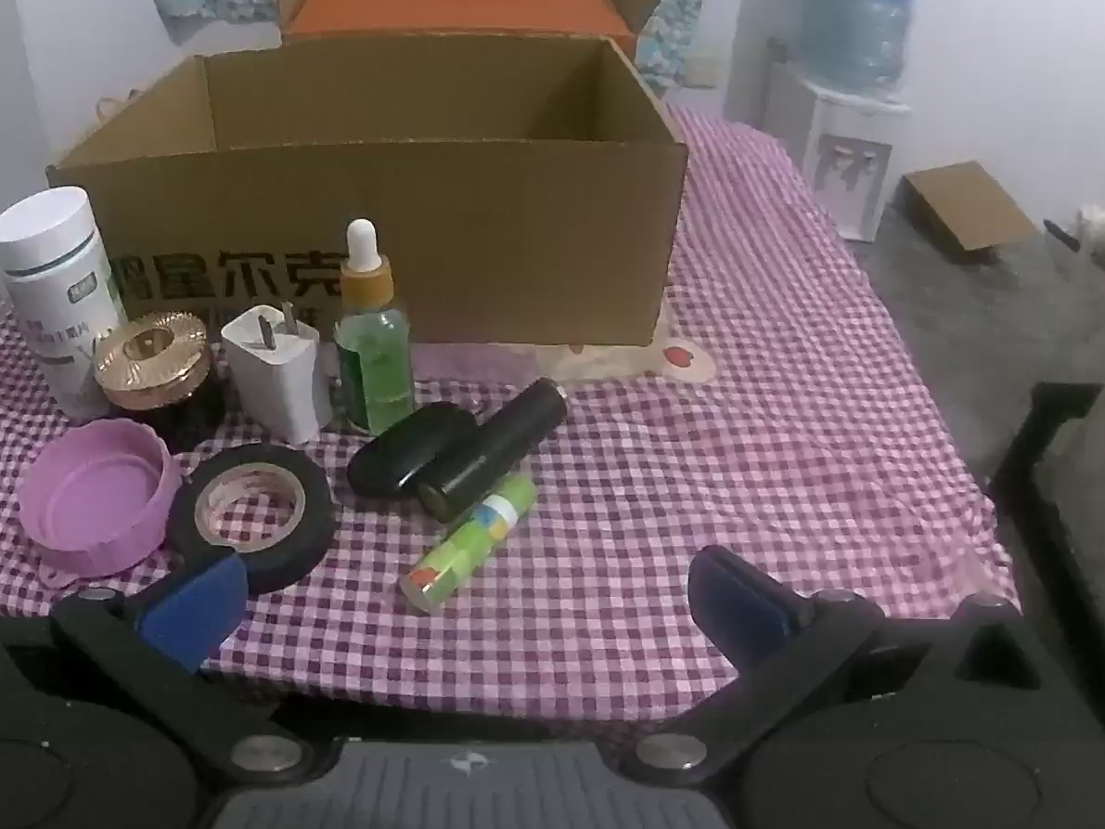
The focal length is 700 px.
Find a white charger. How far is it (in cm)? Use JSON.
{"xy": [281, 372], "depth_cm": 27.0}
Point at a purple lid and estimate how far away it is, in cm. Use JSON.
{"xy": [96, 498], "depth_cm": 26.7}
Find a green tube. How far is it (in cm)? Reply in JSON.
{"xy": [471, 544], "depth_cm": 24.2}
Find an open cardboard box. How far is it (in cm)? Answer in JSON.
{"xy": [476, 238], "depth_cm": 30.6}
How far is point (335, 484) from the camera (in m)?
0.281
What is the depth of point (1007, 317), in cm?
121.6
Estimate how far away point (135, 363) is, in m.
0.276
